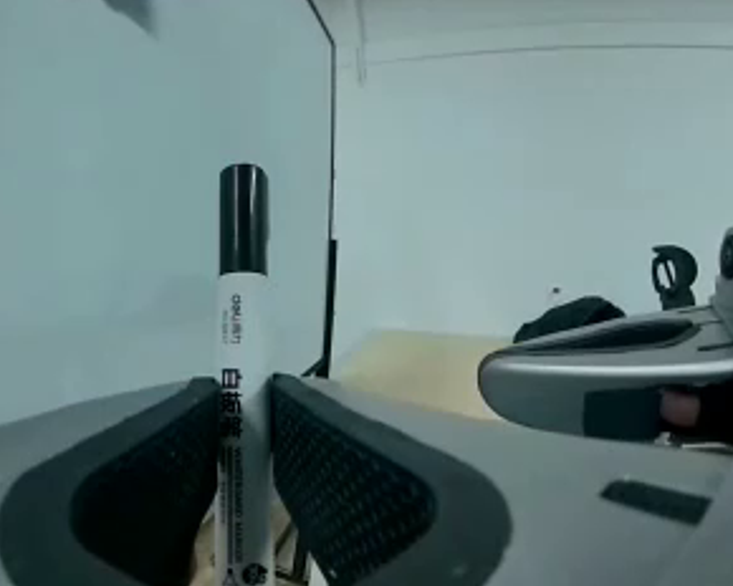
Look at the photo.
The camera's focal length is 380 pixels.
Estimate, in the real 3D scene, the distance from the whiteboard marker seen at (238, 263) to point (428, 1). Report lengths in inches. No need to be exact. Approx. 96 inches
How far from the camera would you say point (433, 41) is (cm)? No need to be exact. Approx. 189 centimeters
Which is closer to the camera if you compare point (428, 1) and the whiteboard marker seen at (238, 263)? The whiteboard marker seen at (238, 263)
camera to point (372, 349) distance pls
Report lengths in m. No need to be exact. Approx. 1.56 meters
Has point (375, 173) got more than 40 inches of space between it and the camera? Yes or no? Yes
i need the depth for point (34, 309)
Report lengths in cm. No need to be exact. Approx. 21 centimeters
